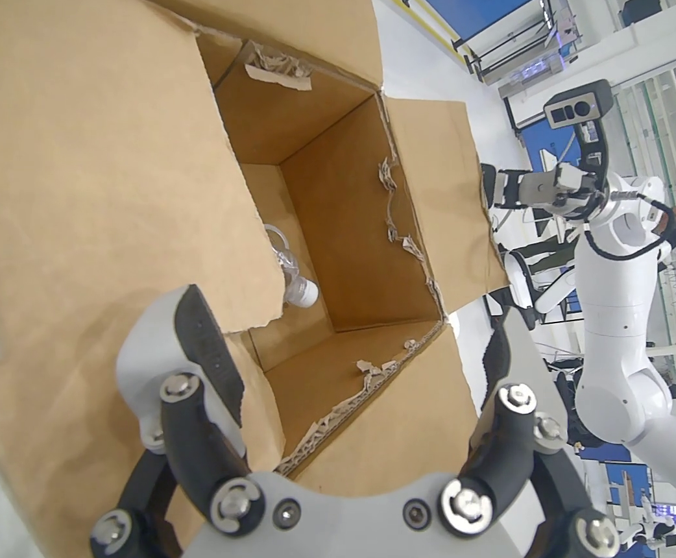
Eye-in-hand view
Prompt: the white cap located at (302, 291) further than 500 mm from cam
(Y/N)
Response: N.

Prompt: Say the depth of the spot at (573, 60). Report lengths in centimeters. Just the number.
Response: 419.5

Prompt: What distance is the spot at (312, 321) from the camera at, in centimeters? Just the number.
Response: 38.4

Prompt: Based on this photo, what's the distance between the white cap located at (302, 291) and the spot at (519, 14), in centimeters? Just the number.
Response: 503.4

